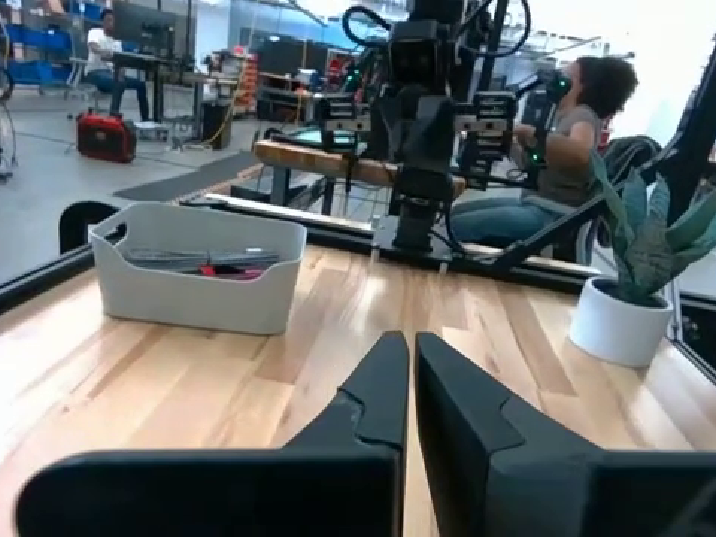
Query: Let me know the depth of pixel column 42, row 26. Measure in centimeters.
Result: 485.8
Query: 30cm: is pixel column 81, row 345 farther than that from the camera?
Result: Yes.
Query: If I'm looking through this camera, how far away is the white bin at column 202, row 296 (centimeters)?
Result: 45.6
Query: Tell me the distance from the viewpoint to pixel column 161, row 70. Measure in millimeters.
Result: 5008
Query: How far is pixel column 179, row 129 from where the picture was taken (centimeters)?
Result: 533.1
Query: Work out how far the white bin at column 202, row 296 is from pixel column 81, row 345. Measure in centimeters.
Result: 10.7
